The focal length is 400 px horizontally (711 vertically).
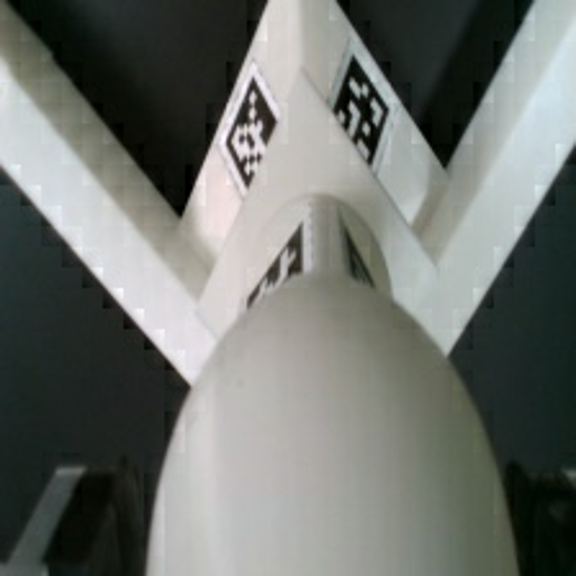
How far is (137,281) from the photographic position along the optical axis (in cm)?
16.6

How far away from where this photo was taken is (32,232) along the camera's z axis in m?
0.195

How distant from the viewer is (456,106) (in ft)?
0.589

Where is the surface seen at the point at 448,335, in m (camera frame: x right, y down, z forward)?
(0.065, 0.012, 0.170)

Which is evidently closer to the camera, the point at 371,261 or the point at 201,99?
the point at 371,261

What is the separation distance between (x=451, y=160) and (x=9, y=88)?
18.1 centimetres

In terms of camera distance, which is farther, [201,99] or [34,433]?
[34,433]

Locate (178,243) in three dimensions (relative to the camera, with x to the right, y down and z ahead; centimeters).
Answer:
(-5.0, -1.0, 17.9)

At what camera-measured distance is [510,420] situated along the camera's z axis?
8.44 inches

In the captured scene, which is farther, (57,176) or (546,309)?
(546,309)

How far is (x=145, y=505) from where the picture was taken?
229mm

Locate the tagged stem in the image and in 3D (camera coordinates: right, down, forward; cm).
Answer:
(309, 253), at (0.3, -0.3, 7.9)

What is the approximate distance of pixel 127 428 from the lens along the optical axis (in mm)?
219

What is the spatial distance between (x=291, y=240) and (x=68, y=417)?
0.172 m

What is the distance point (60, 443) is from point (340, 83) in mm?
183

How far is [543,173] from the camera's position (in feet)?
0.501

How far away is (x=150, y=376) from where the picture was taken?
0.694ft

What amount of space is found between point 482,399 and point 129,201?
0.179m
